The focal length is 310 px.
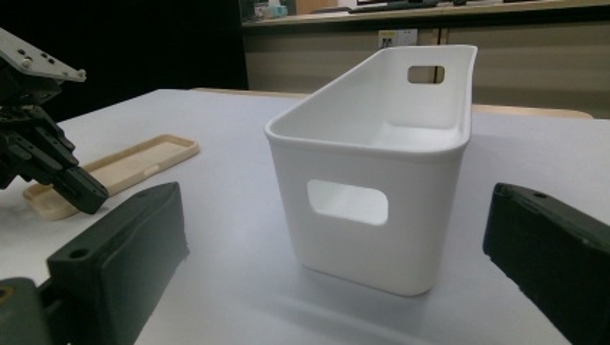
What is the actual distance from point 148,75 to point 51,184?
1.508m

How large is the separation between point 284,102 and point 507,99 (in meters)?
1.242

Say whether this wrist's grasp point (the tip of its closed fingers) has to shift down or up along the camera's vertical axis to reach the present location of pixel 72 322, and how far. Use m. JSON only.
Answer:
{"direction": "down", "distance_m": 0.019}

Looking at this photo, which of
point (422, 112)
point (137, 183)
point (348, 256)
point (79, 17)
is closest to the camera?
point (348, 256)

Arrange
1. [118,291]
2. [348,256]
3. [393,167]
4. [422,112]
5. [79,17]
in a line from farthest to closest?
[79,17] > [422,112] > [348,256] > [393,167] > [118,291]

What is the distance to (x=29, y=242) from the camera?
0.848ft

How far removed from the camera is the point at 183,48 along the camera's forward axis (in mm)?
1572

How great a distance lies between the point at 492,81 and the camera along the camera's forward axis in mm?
1339

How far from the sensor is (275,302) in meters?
0.184

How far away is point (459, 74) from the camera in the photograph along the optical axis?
0.337 metres

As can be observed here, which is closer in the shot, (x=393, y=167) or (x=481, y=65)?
(x=393, y=167)

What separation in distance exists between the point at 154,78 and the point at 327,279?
1.699m

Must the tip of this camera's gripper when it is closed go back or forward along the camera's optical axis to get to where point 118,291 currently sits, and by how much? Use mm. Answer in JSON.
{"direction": "back", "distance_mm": 52}

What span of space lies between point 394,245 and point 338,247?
0.109ft

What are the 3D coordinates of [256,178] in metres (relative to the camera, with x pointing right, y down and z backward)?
(-0.047, 0.006, -0.316)

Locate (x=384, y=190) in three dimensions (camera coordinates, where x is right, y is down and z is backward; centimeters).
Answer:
(3.6, 0.8, -14.0)

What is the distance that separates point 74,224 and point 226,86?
54.55 inches

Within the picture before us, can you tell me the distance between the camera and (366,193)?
10.75 inches

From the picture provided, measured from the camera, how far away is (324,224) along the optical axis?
0.171 metres

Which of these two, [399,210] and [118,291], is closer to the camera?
[118,291]

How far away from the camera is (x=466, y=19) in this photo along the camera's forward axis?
0.988 meters

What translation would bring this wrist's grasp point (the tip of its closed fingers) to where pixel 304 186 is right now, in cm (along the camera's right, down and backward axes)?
(-0.9, -0.1, -4.8)

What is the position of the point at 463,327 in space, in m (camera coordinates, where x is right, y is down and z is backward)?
(0.084, 0.081, -0.162)

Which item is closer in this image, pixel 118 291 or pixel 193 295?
pixel 118 291

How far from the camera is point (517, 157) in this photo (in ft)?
1.026

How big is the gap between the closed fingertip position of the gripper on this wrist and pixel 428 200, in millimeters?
51

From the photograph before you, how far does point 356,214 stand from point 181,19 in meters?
1.606
